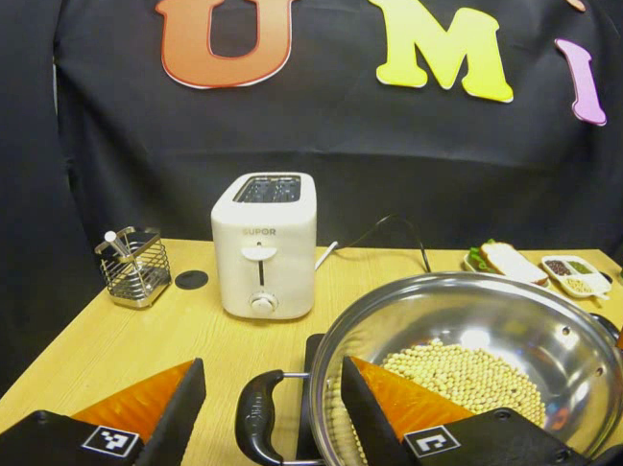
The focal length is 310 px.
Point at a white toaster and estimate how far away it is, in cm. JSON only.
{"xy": [264, 213], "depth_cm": 31.4}
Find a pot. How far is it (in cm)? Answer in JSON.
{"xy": [481, 311], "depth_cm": 24.7}
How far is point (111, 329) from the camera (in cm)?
33.7
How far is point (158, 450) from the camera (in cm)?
6.8
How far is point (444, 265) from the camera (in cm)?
49.6
